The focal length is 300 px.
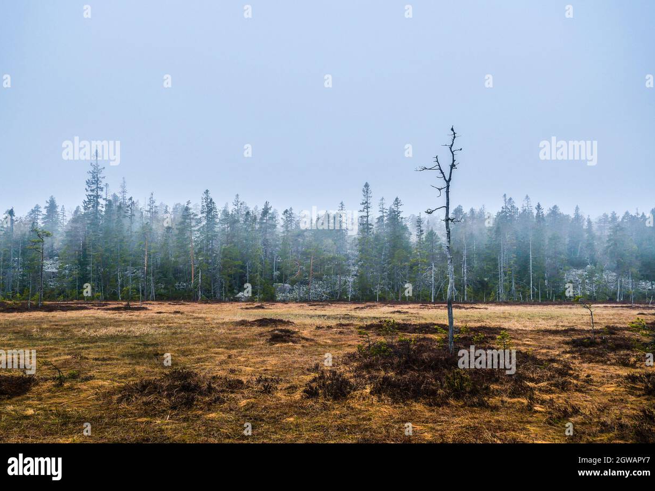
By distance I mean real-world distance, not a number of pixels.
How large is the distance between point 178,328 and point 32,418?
568 inches

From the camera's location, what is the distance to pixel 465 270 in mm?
62012

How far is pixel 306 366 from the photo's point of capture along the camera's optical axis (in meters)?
10.8

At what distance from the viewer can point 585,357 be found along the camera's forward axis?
38.8 feet

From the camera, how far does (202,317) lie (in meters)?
26.4

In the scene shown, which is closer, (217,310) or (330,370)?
(330,370)

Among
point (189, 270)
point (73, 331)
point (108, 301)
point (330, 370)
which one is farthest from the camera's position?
point (189, 270)

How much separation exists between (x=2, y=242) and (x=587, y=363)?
102m

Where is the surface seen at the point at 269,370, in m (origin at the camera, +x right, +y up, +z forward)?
(-1.96, -4.22, 10.25)

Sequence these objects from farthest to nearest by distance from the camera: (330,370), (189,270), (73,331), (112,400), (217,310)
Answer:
(189,270) → (217,310) → (73,331) → (330,370) → (112,400)

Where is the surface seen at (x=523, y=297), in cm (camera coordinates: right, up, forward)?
(4222, -1122, 6534)

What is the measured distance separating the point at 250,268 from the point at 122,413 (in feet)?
195

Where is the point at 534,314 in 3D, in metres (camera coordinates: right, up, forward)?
(21.56, -7.15, 31.56)

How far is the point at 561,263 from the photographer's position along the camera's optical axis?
72.1 meters

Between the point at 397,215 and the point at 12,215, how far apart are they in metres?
83.3

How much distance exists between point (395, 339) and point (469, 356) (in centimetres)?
567

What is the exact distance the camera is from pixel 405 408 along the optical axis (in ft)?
22.7

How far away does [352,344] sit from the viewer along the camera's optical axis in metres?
15.1

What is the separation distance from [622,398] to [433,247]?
5544cm

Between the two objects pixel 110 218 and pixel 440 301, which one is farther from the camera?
pixel 110 218

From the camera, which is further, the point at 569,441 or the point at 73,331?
the point at 73,331

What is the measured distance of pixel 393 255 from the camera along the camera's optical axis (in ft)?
212
